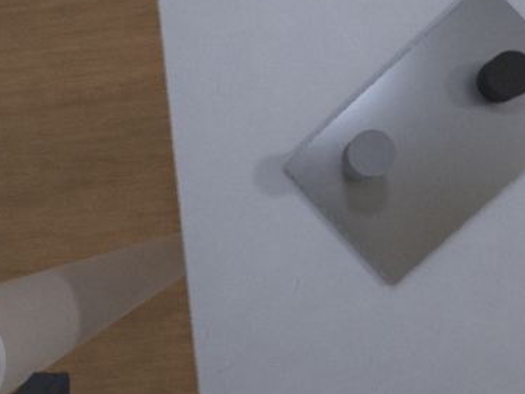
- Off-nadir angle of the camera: 3 degrees
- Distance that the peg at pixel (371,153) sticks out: 5.2cm
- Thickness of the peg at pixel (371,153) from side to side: 2.9cm
